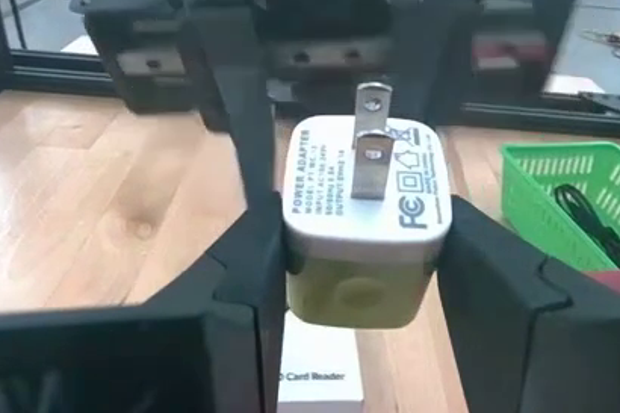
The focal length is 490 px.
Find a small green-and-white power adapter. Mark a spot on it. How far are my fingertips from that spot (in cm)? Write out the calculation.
Where the fingertips would meet: at (372, 225), depth ≈ 10.9 cm
Small green-and-white power adapter: at (363, 227), depth ≈ 8.8 cm
Ahead = object depth - fingertip depth = 8.8 - 10.9 = -2.1 cm
Right of the fingertips ≈ -0.4 cm
Down from the fingertips ≈ -0.3 cm
Straight-line distance = √(ahead² + right² + down²) = √((-2.1)² + (-0.4)² + (-0.3)²) = 2.2 cm
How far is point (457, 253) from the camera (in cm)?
8.7
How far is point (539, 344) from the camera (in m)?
0.063
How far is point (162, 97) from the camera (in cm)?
21.2
